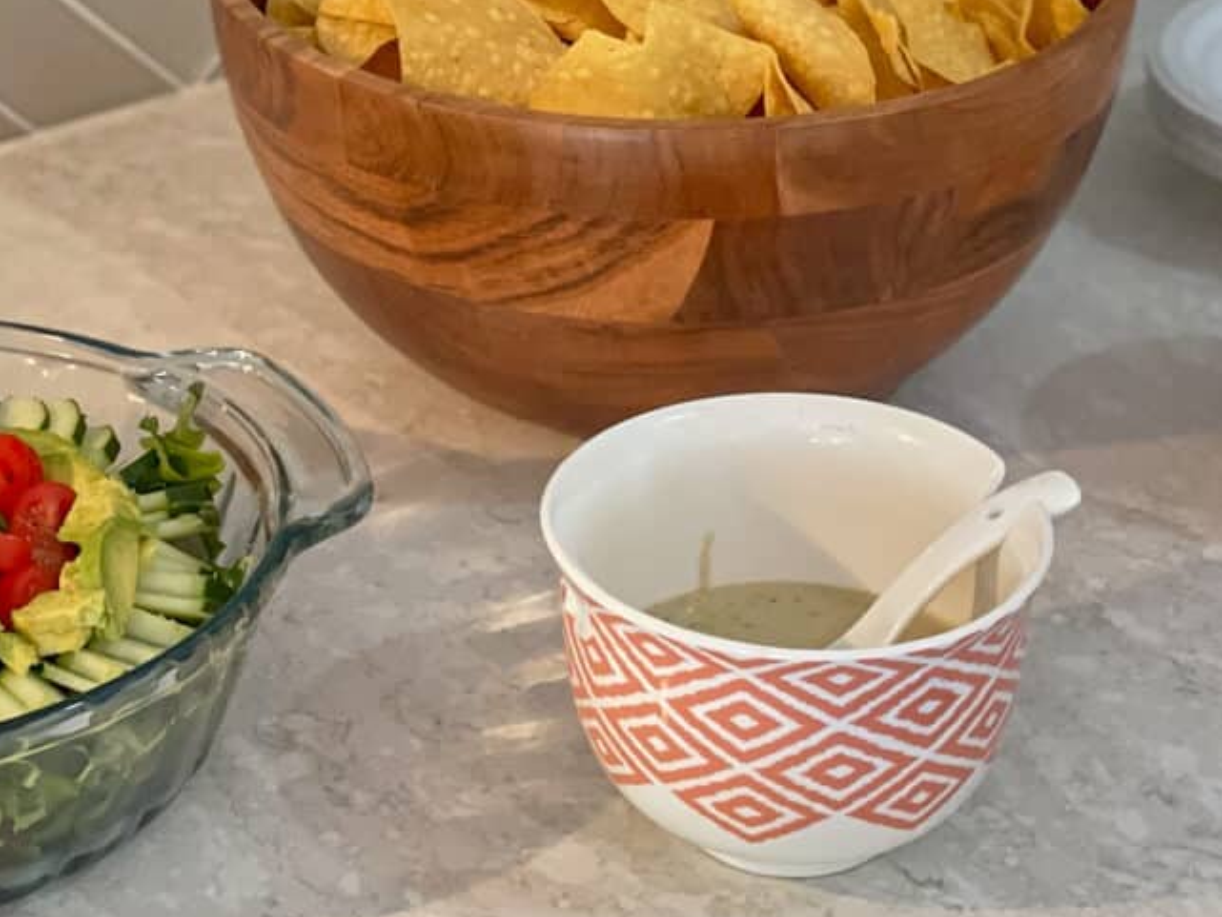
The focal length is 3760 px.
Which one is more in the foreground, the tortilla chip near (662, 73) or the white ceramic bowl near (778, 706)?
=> the white ceramic bowl
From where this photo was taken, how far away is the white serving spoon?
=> 108.6 cm
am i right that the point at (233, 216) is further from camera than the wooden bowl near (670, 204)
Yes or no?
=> yes
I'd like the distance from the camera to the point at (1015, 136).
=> 121.1 cm
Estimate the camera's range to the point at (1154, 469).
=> 128.9 cm
